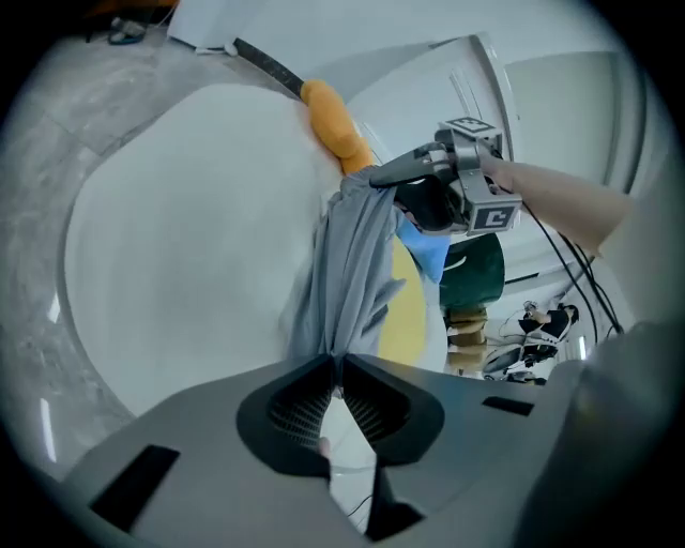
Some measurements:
<question>Which sits in front relative to the camera, point (204, 299) or point (421, 192)?
[a] point (421, 192)
[b] point (204, 299)</question>
<answer>b</answer>
<question>In terms of distance from the camera, by what margin does point (478, 311) exceed point (270, 232)?
[a] 159.0 cm
[b] 430.1 cm
[c] 261.5 cm</question>
<answer>a</answer>
<question>From the camera, how far is point (265, 200)?
[a] 14.8 cm
[b] 20.8 cm
[c] 10.5 cm</question>
<answer>a</answer>
<question>For this image, is point (232, 143) less than 5 cm away from the camera?
[a] No
[b] Yes</question>
<answer>a</answer>
<question>Point (275, 287) — depth?
[a] 25.3 cm
[b] 45.4 cm
[c] 81.7 cm
[d] 14.0 cm</question>
<answer>d</answer>
